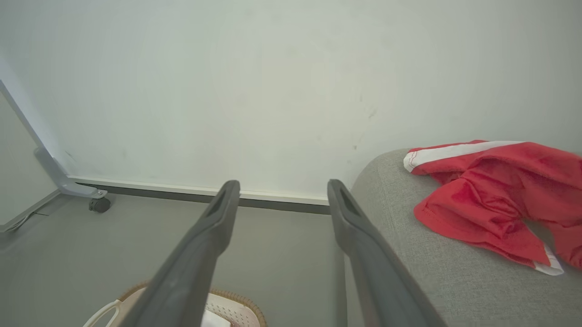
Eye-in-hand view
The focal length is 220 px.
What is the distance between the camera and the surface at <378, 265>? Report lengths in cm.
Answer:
6.5 centimetres.
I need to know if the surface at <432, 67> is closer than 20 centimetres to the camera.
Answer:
No.
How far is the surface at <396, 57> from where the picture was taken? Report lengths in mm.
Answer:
442 millimetres.
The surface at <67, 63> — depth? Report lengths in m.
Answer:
0.582 metres.
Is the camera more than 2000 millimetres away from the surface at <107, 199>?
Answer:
No.
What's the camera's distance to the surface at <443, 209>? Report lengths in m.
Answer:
0.244 metres.
